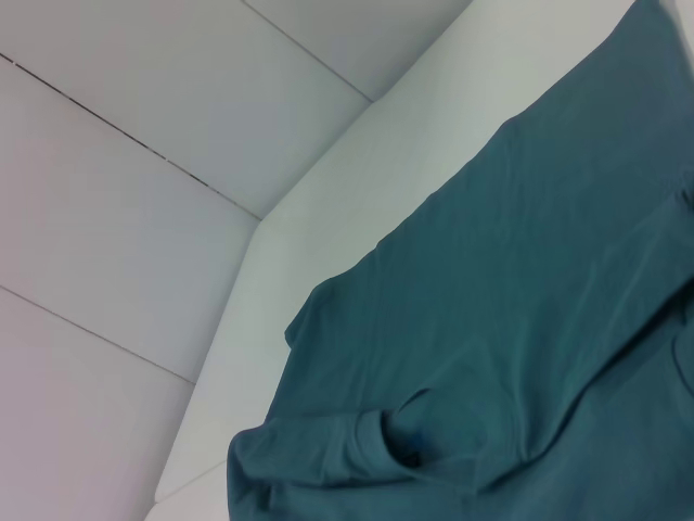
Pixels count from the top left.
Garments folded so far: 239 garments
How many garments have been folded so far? 239 garments
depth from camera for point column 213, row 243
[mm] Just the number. 1250
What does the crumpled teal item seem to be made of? Soft fabric
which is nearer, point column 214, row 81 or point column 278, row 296 point column 278, row 296
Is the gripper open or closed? Can't tell; no gripper is clearly visible
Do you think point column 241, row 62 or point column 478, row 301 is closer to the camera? point column 478, row 301
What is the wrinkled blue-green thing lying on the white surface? A piece of clothing, probably a shirt
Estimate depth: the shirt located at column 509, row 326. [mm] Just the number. 452
